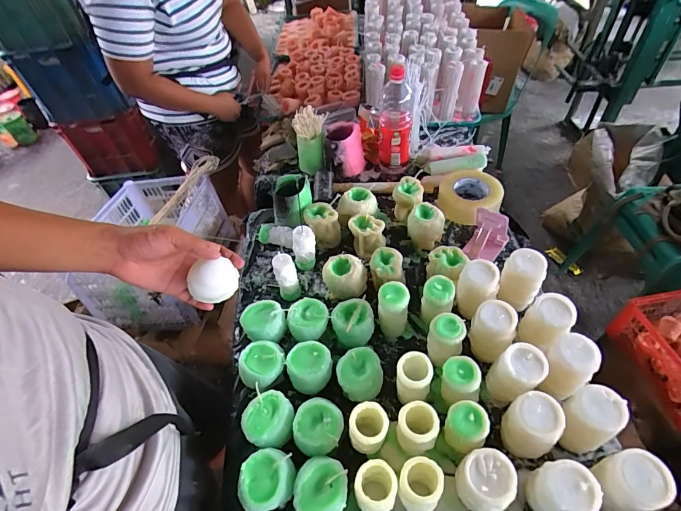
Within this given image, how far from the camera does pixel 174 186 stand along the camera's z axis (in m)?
1.149

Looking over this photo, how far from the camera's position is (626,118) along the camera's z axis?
2162 millimetres

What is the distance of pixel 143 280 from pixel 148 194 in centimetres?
80.3

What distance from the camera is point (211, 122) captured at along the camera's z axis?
1.143 m

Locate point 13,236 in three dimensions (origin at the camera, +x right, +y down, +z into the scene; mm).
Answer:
(-357, -20, 413)

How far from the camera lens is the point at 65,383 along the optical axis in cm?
32.2

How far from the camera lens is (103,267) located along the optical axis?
451 mm

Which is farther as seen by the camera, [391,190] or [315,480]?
[391,190]

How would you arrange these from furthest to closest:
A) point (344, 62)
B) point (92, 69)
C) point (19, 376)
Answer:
point (92, 69)
point (344, 62)
point (19, 376)

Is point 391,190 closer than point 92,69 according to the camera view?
Yes

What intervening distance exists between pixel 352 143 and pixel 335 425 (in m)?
0.614

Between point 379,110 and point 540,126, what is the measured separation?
1.835 m

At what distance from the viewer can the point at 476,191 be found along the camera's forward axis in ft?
2.860

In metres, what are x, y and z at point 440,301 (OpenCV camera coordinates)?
(0.161, 0.075, 0.609)

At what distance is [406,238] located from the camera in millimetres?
824

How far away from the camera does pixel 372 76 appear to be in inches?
38.25

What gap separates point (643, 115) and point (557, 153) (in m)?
0.686

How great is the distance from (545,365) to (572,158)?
70.79 inches

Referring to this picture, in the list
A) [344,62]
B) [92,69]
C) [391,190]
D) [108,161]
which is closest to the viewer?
[391,190]

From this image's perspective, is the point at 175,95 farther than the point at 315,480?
Yes

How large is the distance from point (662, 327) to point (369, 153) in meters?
0.909

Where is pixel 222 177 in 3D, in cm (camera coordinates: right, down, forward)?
(-50.7, -33.6, 162.6)

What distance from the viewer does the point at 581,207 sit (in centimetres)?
158.2
